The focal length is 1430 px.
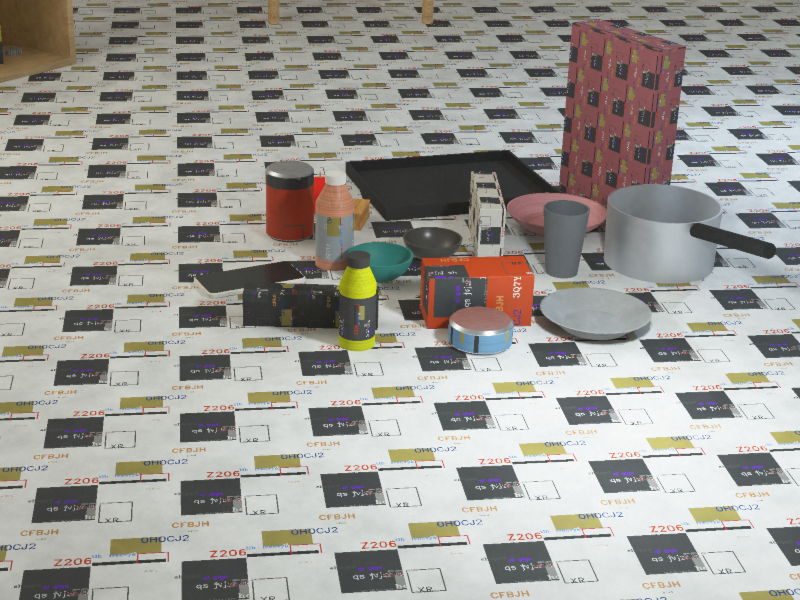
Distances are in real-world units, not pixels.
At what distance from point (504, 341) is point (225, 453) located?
0.431 metres

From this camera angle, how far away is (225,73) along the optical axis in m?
3.061

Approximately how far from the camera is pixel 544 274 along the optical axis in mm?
2110

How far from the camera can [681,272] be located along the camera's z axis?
2088 millimetres

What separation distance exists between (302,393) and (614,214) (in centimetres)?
61.2

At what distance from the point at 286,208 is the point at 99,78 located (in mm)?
1001

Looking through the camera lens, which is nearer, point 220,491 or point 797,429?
point 220,491

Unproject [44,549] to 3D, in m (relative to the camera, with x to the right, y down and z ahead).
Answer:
(-0.356, 0.250, 1.429)

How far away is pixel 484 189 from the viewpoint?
7.139ft

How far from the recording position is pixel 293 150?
8.533 feet

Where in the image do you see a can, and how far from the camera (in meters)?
(480, 331), 1.843 meters

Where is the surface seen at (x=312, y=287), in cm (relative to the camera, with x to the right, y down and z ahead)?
(-11.8, -1.7, 192.0)

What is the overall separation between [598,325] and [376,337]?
0.305 meters

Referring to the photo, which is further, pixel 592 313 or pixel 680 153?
pixel 680 153

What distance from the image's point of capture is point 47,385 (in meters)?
1.746

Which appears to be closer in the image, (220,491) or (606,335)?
(220,491)

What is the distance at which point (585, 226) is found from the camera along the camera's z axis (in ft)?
6.802

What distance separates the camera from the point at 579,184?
2356 millimetres
